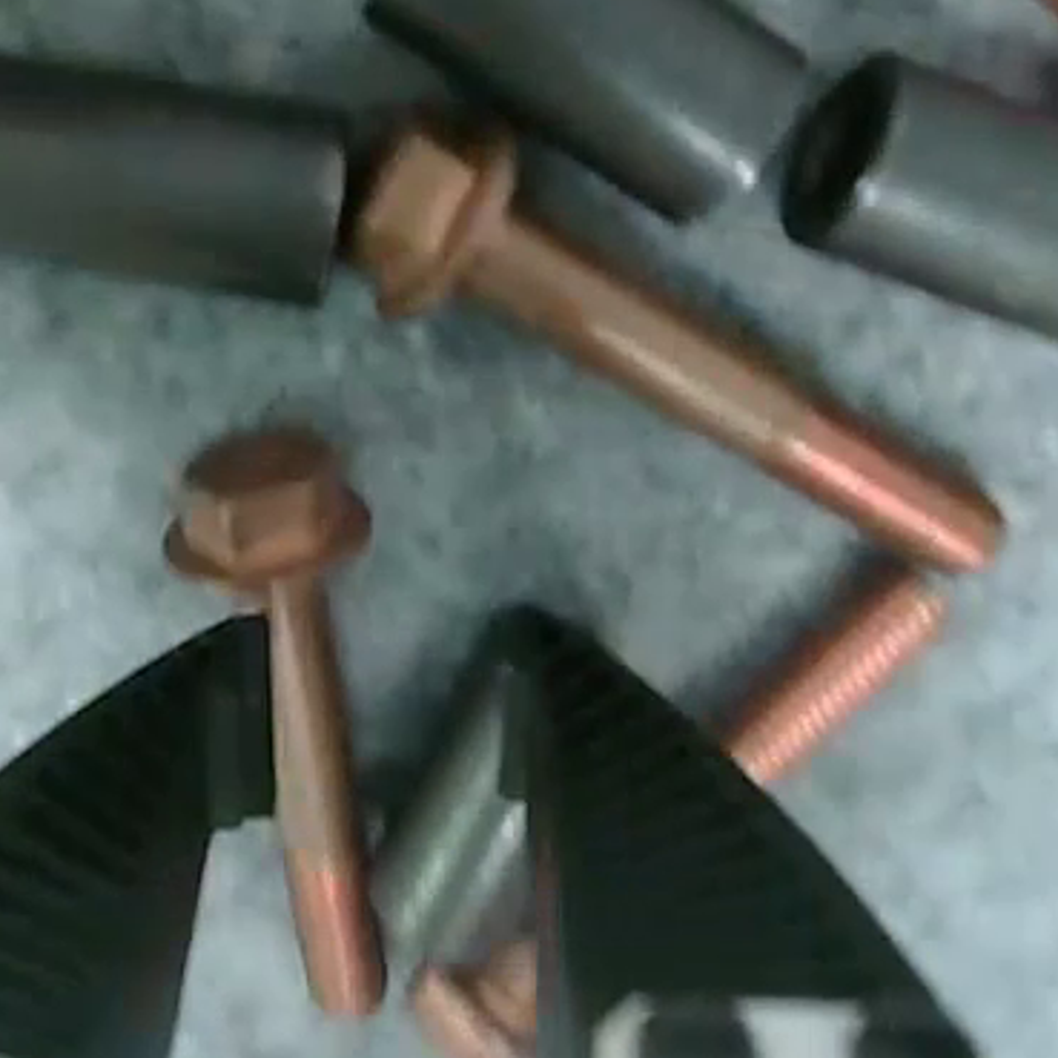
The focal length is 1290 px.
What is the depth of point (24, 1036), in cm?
8.1
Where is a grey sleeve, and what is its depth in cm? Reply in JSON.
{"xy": [442, 852], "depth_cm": 13.6}
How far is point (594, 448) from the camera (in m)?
0.135
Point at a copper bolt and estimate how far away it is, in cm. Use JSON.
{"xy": [305, 749], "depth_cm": 13.8}
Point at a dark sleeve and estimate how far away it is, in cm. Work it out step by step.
Pixel: (147, 182)
Endpoints: (124, 275), (156, 77)
Apparent span = sqrt((156 - 124)**2 + (275 - 77)**2) = 201 px
Physical span ~ 1.7 cm
Depth = focal length * physical span / apparent span = 1290 * 1.7 / 201 = 10.9 cm
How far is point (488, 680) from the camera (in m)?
0.136
